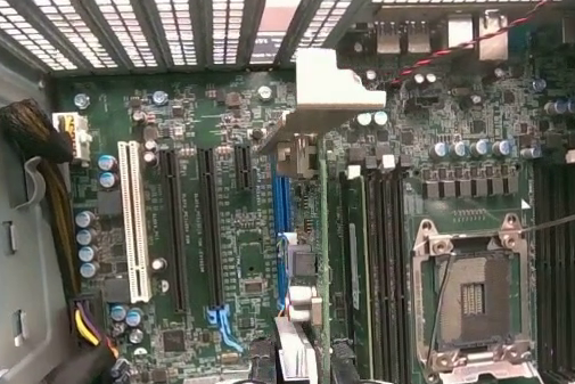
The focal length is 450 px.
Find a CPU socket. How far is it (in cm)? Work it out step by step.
Pixel: (484, 337)
Opposite edges: (468, 232), (475, 380)
Size in pixels = √((475 - 468)² + (380 - 232)²) = 148 px
True size ≈ 8.9 cm
Depth = focal length × true size / size in pixels = 450 × 8.9 / 148 = 27.1 cm
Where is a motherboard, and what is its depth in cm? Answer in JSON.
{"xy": [393, 247], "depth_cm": 26.5}
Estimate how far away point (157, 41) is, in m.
0.196
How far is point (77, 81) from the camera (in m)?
0.241
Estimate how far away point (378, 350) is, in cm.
26.7
